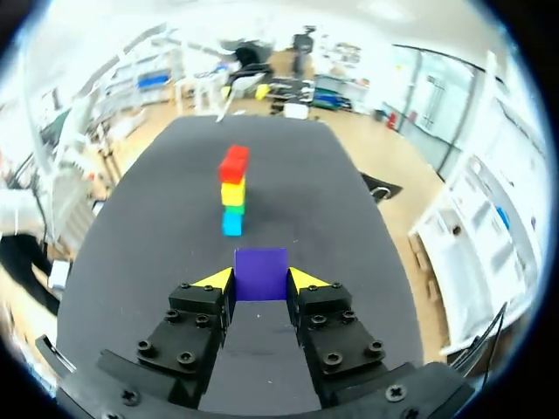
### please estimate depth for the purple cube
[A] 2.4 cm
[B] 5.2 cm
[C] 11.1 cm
C

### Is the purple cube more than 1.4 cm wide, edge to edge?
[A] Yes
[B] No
A

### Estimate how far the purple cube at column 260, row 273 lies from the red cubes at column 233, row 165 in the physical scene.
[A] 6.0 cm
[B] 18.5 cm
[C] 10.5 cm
B

